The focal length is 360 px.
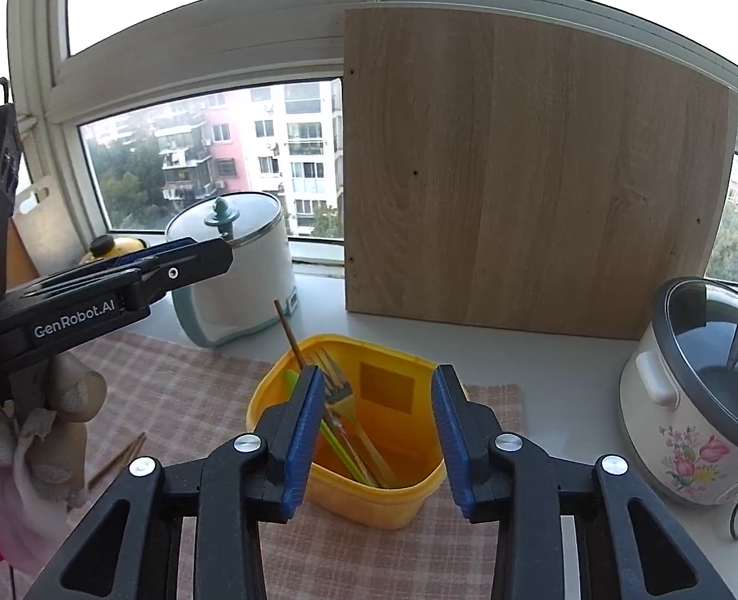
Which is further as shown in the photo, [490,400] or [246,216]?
[246,216]

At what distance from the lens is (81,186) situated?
606 millimetres

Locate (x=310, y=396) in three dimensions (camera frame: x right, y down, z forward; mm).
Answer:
(-17, 28, 103)

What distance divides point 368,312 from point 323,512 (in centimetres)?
29.2

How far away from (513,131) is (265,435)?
0.402 meters

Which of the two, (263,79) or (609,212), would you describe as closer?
(609,212)

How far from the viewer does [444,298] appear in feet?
1.591

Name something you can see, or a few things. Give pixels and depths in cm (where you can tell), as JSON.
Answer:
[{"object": "wooden board", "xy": [532, 173], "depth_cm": 37.6}, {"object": "yellow plastic holder", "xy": [385, 502], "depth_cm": 18.8}, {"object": "wooden chopstick", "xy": [287, 329]}, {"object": "pink checked cloth", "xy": [198, 379], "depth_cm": 42.7}, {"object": "green plastic spoon", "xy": [343, 454], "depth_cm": 27.8}, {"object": "floral rice cooker", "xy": [720, 396]}]

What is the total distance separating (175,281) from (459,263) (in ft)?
1.214

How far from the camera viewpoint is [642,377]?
264mm

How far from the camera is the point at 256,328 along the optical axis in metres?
0.485

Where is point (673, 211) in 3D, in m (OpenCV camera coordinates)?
(0.406, -0.112, 0.343)

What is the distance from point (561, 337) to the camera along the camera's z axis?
47.1 cm

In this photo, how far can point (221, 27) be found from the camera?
36.2 centimetres

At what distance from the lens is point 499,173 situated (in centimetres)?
38.6

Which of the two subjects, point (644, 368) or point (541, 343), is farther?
point (541, 343)

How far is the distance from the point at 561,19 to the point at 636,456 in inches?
21.54

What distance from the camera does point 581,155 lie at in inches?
13.71
